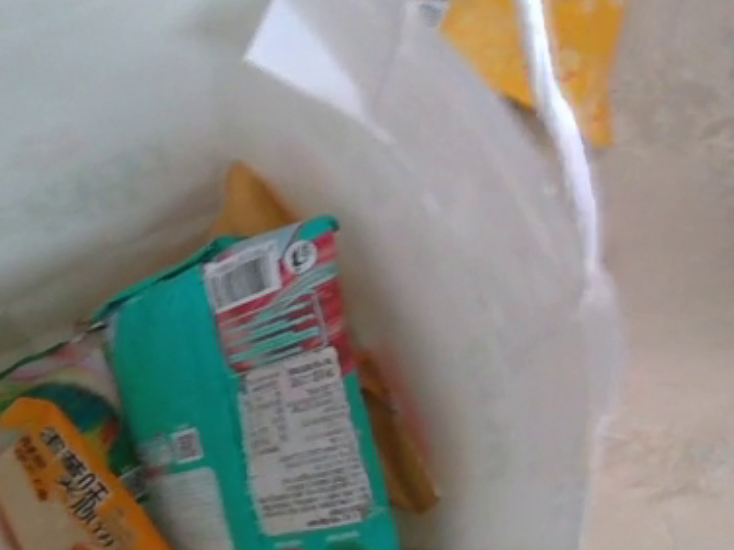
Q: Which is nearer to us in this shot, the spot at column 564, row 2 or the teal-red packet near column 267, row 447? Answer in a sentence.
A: The teal-red packet near column 267, row 447 sits closer.
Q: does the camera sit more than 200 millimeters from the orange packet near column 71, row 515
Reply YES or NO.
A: YES
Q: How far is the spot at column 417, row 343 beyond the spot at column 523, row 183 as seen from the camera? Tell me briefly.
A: Roughly 89 millimeters farther from the camera.
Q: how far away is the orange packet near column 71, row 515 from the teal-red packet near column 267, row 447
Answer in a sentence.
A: That's roughly 89 millimeters.
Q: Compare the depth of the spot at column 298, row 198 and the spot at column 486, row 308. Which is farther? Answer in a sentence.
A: The spot at column 298, row 198 is further.
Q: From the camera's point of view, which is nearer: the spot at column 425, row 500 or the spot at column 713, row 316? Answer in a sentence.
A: The spot at column 425, row 500 is closer to the camera.
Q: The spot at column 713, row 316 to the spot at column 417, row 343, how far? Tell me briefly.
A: Somewhere around 289 millimeters.
